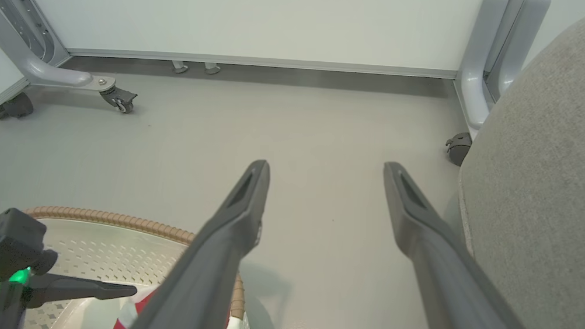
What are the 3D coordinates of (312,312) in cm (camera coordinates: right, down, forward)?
(2.5, 18.3, 36.5)

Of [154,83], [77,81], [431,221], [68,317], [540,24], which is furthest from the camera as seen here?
[154,83]

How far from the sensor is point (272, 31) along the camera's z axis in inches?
22.53

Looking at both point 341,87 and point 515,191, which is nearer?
point 515,191

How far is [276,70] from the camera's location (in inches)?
28.63

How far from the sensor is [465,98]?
49.3 centimetres

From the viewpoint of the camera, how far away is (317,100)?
2.072ft

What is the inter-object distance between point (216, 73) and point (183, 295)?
74.7 cm

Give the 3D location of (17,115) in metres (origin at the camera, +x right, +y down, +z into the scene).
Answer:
(-0.644, -0.114, 0.688)

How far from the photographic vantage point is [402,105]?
595 millimetres

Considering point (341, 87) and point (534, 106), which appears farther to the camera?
point (341, 87)

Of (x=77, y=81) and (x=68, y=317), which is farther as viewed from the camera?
(x=77, y=81)

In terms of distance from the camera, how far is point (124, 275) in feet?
1.24

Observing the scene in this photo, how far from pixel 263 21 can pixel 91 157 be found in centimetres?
43.1

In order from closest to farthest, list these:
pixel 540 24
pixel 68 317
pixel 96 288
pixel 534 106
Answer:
pixel 534 106
pixel 96 288
pixel 68 317
pixel 540 24

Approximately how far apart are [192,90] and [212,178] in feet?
0.95

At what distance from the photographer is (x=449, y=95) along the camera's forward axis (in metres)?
0.60

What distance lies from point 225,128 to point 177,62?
277mm

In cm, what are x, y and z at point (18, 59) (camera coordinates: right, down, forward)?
(-57.2, -21.9, 60.4)

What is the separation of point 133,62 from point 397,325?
0.88 meters

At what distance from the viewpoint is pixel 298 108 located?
0.62 m

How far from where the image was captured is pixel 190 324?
2.34 inches

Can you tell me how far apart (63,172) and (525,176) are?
0.71m
